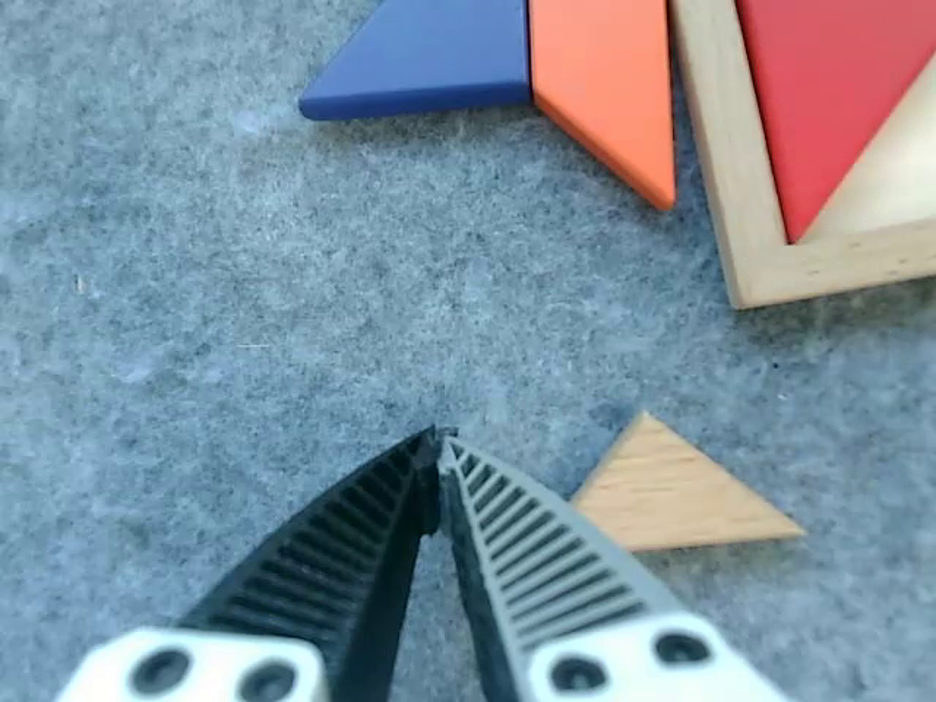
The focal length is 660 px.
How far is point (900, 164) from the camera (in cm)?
11.7
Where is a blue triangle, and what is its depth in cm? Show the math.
Location: (424, 54)
Edge pixels: (330, 62), (527, 47)
Apparent span = √((527 − 330)² + (62 − 47)²) = 198 px
Actual span ≈ 3.8 cm
Distance = focal length × actual span / apparent span = 660 × 3.8 / 198 = 12.7 cm
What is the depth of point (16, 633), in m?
0.14
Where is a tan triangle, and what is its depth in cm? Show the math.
Location: (654, 493)
Edge pixels: (664, 547), (723, 469)
Apparent span = √((723 − 664)² + (547 − 469)²) = 98 px
Actual span ≈ 1.7 cm
Distance = focal length × actual span / apparent span = 660 × 1.7 / 98 = 11.4 cm
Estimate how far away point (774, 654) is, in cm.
11.8
